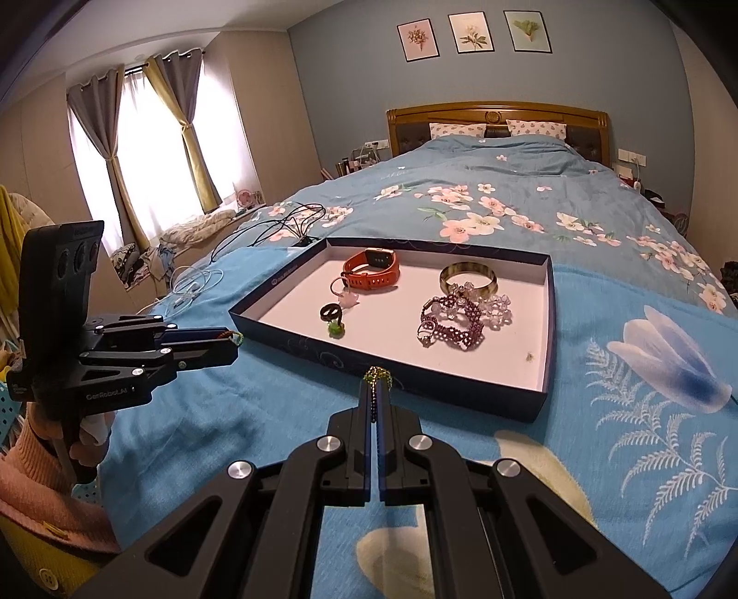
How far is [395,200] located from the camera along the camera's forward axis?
0.701 metres

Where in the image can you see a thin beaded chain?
[377, 374]

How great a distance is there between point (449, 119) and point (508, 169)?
1032mm

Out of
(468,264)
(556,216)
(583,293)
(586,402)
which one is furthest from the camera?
(556,216)

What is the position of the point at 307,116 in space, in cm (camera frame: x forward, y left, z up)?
(235.1, 66.1, 212.0)

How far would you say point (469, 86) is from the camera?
151.7 centimetres

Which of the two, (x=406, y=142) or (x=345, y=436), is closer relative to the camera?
(x=345, y=436)

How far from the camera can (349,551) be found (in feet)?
0.374

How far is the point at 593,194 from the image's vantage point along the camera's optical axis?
759 mm

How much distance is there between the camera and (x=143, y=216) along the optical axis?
1.677 metres

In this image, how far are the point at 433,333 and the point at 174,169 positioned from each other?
8.900 feet

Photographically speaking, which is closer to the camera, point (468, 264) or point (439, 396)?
point (439, 396)

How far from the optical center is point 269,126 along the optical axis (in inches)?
81.01

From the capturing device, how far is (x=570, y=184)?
0.848 m

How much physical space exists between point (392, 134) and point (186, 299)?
2317 millimetres

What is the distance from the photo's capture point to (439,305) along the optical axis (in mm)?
253

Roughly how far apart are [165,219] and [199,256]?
58.4 centimetres

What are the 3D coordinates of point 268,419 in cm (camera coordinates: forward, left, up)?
(19.7, 7.8, -7.7)
